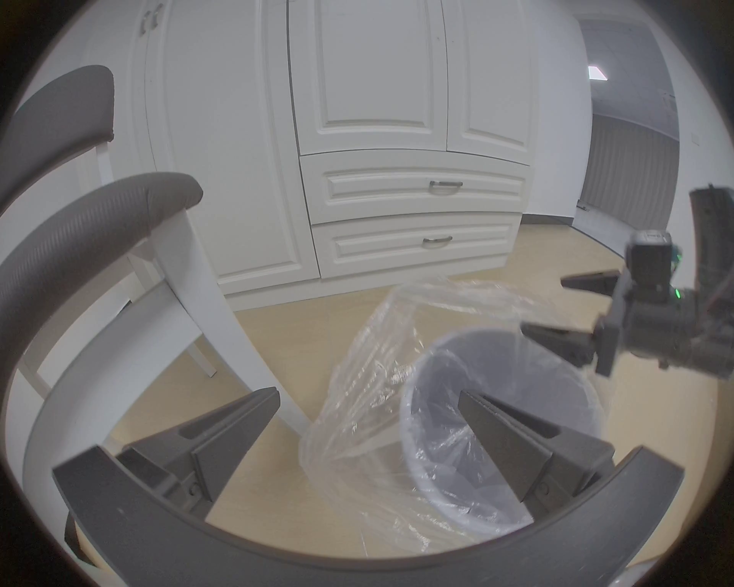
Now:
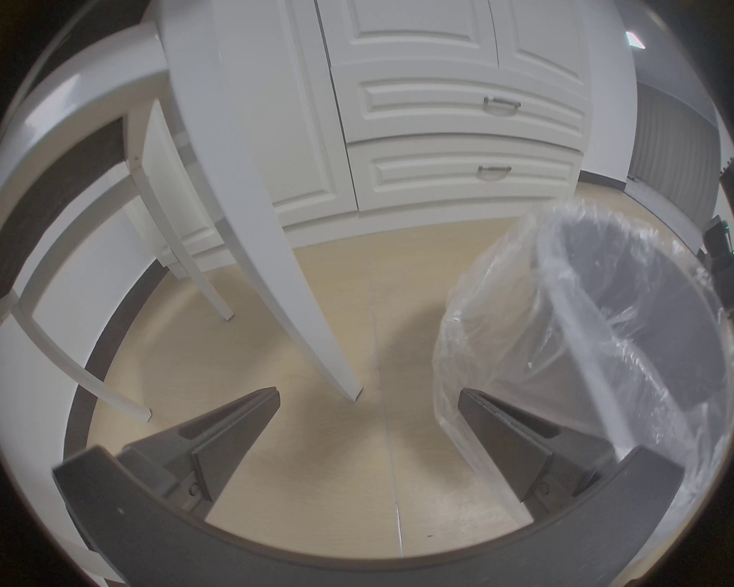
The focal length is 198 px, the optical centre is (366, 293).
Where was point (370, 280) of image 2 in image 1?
[330, 342]
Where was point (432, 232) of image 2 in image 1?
[384, 295]
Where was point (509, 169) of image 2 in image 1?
[450, 238]
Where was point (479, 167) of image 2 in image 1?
[424, 239]
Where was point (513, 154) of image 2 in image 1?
[454, 225]
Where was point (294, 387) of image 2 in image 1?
[274, 434]
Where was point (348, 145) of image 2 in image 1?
[312, 226]
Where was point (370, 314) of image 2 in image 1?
[331, 373]
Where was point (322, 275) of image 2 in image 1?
[290, 336]
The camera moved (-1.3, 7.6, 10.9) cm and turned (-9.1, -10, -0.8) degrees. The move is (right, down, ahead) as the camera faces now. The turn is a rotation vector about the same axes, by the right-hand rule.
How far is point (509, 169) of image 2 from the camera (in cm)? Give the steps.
In image 1: (450, 238)
Lens distortion: too large to triangulate
Estimated depth ≈ 42.8 cm
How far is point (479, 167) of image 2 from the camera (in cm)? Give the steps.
In image 1: (424, 239)
Lens distortion: too large to triangulate
Estimated depth ≈ 43.9 cm
